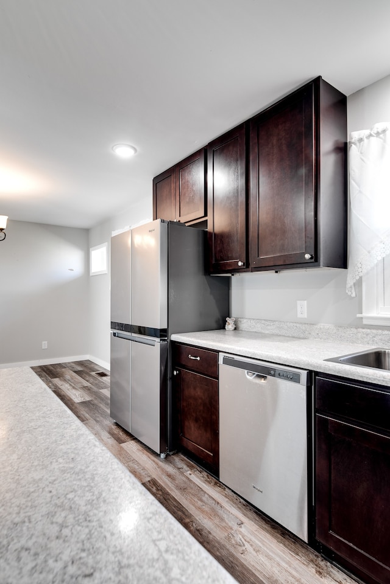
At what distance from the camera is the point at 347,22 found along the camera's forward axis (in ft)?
4.87

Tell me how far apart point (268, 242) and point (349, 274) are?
52 centimetres

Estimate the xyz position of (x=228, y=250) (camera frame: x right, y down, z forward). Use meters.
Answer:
(0.25, -0.30, 2.42)

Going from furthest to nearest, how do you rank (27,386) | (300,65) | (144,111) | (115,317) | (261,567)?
(115,317)
(144,111)
(300,65)
(261,567)
(27,386)

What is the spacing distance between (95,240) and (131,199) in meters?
1.78

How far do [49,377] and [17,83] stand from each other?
386 centimetres

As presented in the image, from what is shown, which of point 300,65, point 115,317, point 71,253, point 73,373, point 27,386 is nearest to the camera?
point 27,386

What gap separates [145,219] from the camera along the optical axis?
408cm

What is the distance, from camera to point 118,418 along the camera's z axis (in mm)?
2982

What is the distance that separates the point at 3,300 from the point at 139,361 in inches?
140

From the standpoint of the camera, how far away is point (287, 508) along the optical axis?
5.24 feet

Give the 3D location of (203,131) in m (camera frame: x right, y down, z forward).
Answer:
(0.07, -1.20, 2.46)

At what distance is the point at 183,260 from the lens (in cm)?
254

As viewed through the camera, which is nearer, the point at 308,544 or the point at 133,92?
the point at 308,544

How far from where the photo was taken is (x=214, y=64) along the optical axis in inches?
68.6

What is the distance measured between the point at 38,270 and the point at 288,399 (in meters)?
4.97

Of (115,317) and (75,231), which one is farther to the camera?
(75,231)

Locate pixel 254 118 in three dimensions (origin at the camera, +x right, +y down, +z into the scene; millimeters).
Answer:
(402, -1173, 2227)

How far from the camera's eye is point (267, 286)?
2.57 m

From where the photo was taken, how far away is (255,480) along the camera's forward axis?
5.83ft

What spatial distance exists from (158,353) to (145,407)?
478mm

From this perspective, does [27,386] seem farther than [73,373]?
No

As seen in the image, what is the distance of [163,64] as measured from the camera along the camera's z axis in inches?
68.3
